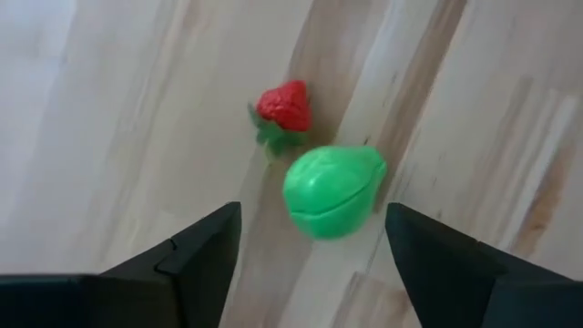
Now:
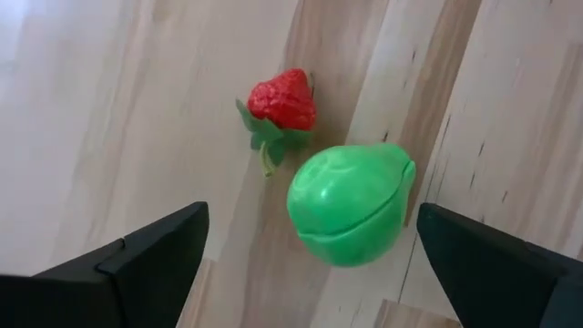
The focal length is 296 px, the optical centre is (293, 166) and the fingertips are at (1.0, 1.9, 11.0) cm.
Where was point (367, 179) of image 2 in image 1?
[345, 174]
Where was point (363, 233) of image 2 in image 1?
[340, 214]
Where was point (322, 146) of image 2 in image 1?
[315, 144]
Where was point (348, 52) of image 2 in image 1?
[342, 67]
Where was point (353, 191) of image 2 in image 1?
[334, 182]
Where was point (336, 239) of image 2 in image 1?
[319, 217]
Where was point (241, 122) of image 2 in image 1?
[250, 120]
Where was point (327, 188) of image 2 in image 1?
[314, 178]
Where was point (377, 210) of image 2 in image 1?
[351, 197]
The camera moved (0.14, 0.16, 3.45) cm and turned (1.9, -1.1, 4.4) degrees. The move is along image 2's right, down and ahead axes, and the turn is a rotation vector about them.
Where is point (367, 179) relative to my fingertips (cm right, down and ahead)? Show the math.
In image 1: (345, 174)
Lens distortion: small
Corrected for the turn = (345, 174) rotated by (-1.9, 1.1, -4.4) degrees = (352, 180)
Disparity in x = 352 - 367 = -15 px
Pixels from centre = 352 - 293 = 59 px
Depth = (focal length * move right - pixels from centre * move ahead) / disparity = (296 * 0.14 - 59 * 3.45) / (-15) = (41.44 - 203.55) / (-15) = -162.11 / (-15) = 10.8 cm
Right of the camera = (x - centre x) * depth / focal length = (367 - 293) * 10.8 / 296 = 2.7 cm
Down from the camera = (y - centre y) * depth / focal length = (179 - 166) * 10.8 / 296 = 0.5 cm
Offset = (right, down, depth) - fingertips = (2.7, 0.5, 10.8) - (1.0, 1.9, 11.0) = (1.7, -1.4, -0.2) cm
Is that point where the fingertips would close? maybe
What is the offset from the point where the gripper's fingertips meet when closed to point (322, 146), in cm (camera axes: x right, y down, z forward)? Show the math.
In image 1: (315, 144)
Lens distortion: small
Corrected for the turn = (315, 144) rotated by (-1.9, 1.1, -4.4) degrees = (319, 152)
Disparity in y = 152 - 146 = 6 px, too small to triangulate
Depth by eye: about 15.1 cm
Right of the camera = (x - centre x) * depth / focal length = (322 - 293) * 15.1 / 296 = 1.5 cm
Down from the camera = (y - centre y) * depth / focal length = (146 - 166) * 15.1 / 296 = -1.0 cm
Offset = (right, down, depth) - fingertips = (1.5, -1.0, 15.1) - (1.0, 1.9, 11.0) = (0.5, -2.9, 4.1) cm
Is that point where the fingertips would close? no
